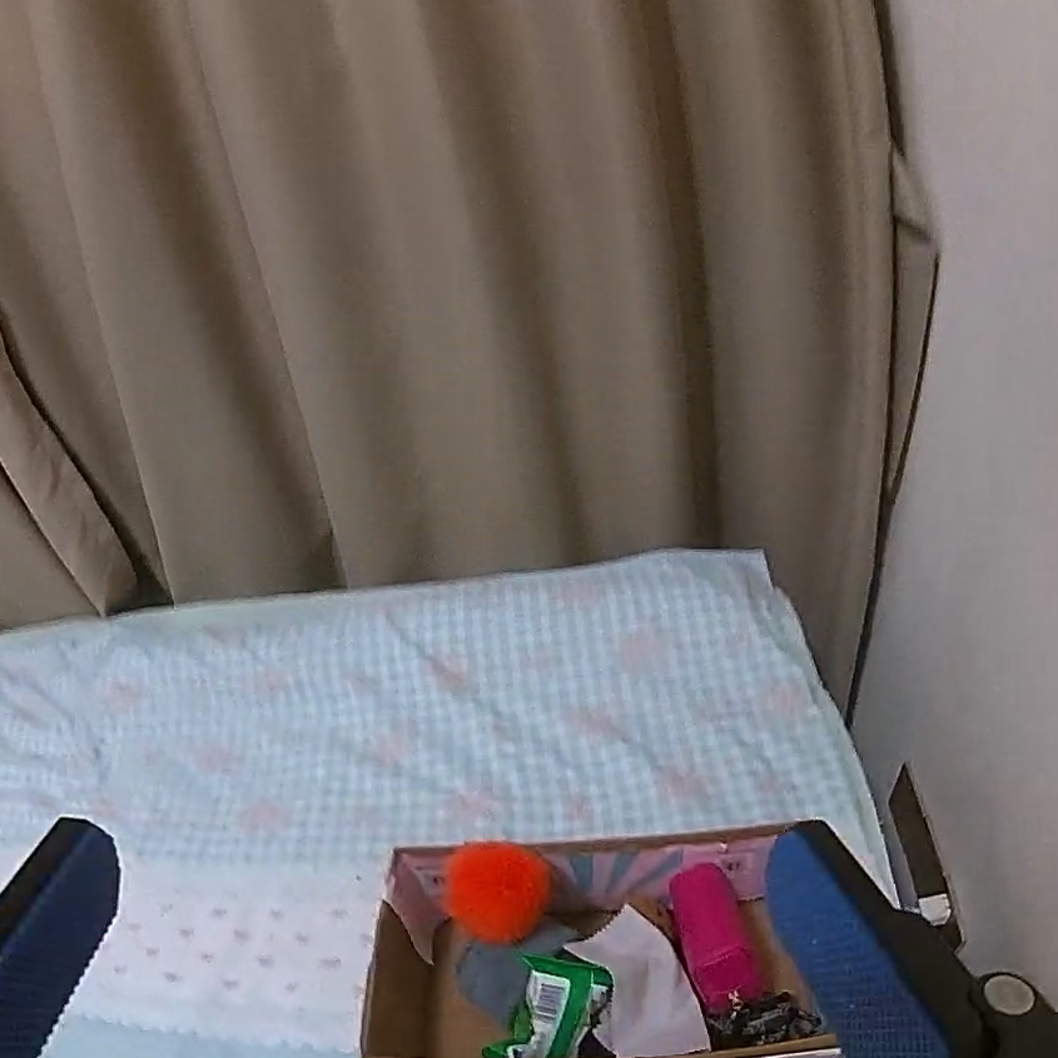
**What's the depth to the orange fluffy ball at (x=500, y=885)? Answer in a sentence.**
The orange fluffy ball at (x=500, y=885) has a depth from the camera of 48.2 cm.

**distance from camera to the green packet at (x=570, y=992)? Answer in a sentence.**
From the viewpoint of this photo, the green packet at (x=570, y=992) is 43.8 cm away.

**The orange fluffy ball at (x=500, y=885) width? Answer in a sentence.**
The orange fluffy ball at (x=500, y=885) has a width of 7.0 cm.

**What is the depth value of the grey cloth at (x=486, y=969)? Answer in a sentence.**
The range from the camera to the grey cloth at (x=486, y=969) is 48.3 cm.

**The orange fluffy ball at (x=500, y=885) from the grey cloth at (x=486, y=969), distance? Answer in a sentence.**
The direct distance between the orange fluffy ball at (x=500, y=885) and the grey cloth at (x=486, y=969) works out to 6.4 cm.

